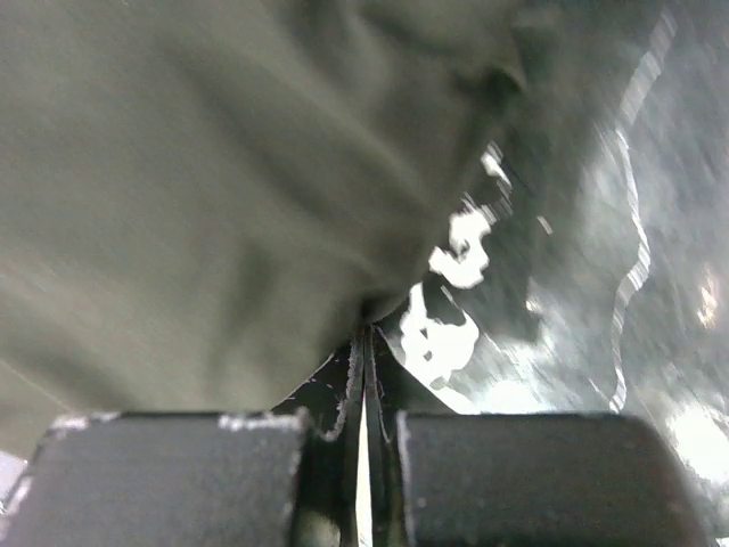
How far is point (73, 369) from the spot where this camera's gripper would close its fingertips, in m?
0.099

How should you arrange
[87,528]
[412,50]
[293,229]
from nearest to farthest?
[87,528], [412,50], [293,229]

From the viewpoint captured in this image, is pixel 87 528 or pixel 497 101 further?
pixel 497 101

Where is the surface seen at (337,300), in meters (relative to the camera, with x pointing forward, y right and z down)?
(0.134, -0.009, 0.007)

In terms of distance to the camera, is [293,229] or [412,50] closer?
[412,50]

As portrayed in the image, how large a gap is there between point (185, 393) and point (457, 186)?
11.0 cm

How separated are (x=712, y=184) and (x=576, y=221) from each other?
0.104 ft

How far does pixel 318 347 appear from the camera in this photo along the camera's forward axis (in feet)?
0.457

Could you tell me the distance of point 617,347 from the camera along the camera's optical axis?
0.132 meters

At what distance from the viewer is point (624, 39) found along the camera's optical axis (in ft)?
0.331

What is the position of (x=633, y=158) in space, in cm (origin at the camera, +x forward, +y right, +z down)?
(11.1, 6.6, -3.0)

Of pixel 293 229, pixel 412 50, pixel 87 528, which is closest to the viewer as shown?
pixel 87 528

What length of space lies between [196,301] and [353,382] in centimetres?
5.9

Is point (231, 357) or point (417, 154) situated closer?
point (417, 154)

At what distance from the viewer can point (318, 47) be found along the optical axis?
10.3 cm

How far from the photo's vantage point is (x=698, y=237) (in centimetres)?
11.4

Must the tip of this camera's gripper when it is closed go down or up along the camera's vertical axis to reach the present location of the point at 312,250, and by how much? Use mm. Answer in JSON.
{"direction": "up", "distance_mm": 27}

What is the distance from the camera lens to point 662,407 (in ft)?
0.447

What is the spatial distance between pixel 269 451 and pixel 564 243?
0.112 metres

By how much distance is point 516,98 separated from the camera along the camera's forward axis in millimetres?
112

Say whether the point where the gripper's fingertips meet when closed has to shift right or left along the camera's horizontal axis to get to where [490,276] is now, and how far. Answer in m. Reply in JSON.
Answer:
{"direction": "right", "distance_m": 0.038}

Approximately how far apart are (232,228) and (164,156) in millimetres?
25

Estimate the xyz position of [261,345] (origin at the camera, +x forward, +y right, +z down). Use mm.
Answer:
(136, -33, 21)

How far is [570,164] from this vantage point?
0.376ft

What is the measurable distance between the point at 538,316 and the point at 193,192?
105 millimetres

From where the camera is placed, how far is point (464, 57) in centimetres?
10.6

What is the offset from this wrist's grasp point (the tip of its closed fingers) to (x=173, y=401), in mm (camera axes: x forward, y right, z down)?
(3, -65, 23)
